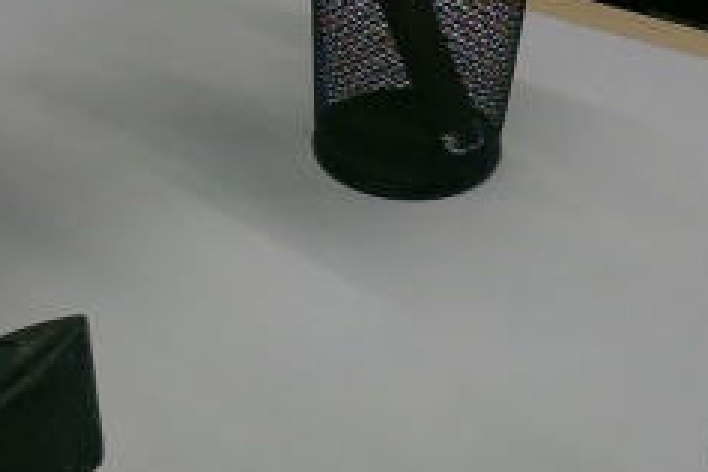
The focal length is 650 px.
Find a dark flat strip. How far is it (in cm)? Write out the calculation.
Position in the image: (413, 31)
Edges: (395, 45), (439, 27)
Size in pixels = √((439 − 395)² + (45 − 27)²) = 48 px
Actual size ≈ 1.6 cm
Distance = focal length × actual size / size in pixels = 650 × 1.6 / 48 = 21.7 cm
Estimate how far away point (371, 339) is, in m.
0.213
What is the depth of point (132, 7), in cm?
39.8
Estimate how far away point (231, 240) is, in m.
0.247
